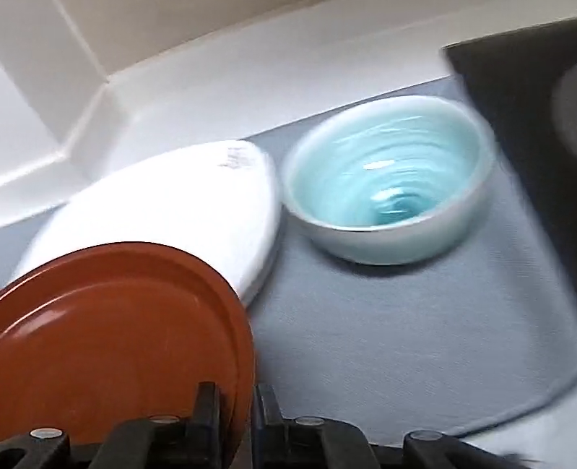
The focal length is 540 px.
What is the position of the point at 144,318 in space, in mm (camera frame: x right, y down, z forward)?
(-51, 30, 186)

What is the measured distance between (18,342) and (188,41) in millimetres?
447

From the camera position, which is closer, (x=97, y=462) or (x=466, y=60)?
(x=97, y=462)

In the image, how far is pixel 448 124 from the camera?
12.31 inches

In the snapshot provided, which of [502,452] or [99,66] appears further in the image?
[99,66]

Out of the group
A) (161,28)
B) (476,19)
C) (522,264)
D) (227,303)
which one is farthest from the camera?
(161,28)

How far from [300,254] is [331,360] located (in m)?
0.083

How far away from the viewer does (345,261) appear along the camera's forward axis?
31.8 centimetres

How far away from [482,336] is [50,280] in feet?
0.651

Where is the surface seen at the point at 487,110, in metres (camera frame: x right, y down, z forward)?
(0.146, -0.091, 0.372)

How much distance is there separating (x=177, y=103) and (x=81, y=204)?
210 mm

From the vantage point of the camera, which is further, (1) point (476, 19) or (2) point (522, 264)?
(1) point (476, 19)

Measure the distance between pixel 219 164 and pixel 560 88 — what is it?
0.263 m

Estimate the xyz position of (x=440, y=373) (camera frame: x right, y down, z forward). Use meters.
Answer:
(0.073, 0.065, 0.245)

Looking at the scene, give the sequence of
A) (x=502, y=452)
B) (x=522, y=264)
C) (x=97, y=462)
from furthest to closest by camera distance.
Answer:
1. (x=522, y=264)
2. (x=502, y=452)
3. (x=97, y=462)

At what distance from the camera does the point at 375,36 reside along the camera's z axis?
52.4cm

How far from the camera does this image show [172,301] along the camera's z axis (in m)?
0.186

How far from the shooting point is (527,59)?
0.402 m

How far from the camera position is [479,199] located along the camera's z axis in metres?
0.268

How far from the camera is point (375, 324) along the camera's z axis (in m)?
0.280

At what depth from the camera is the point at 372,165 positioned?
0.342 m

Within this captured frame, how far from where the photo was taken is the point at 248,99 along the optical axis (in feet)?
1.711

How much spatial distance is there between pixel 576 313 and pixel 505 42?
0.990 feet
